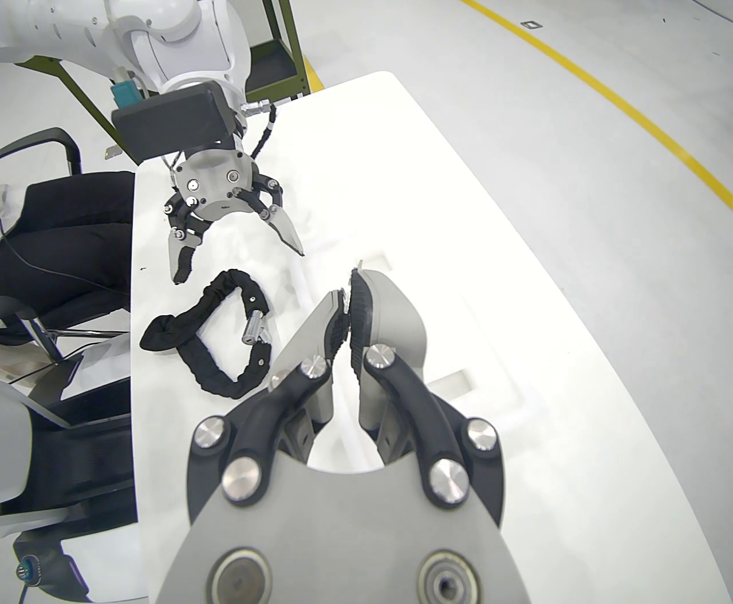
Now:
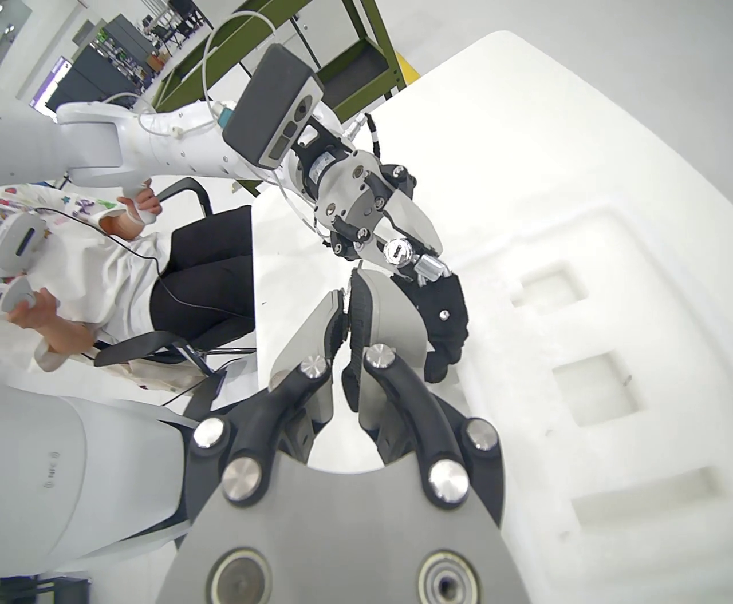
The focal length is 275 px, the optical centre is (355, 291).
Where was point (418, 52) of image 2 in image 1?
[326, 69]
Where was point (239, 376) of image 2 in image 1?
[99, 361]
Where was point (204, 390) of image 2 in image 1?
[51, 378]
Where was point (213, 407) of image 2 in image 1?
[63, 396]
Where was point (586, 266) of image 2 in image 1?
[417, 246]
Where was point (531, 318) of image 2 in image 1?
hidden
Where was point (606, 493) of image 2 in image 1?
hidden
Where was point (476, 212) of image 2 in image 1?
[352, 204]
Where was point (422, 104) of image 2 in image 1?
[321, 113]
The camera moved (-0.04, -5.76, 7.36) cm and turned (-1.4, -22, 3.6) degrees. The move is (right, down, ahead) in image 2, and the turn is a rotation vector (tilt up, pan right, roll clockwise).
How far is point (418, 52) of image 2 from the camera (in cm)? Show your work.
Same point in image 1: (326, 69)
Lens distortion: too large to triangulate
Depth ~ 155.8 cm
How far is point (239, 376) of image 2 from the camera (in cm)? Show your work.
Same point in image 1: (99, 361)
Lens distortion: too large to triangulate
Depth ~ 78.5 cm
